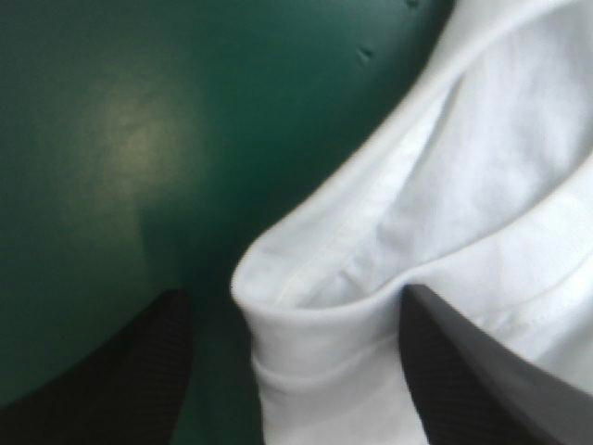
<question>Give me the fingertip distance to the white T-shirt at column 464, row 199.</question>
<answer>5.1 cm.</answer>
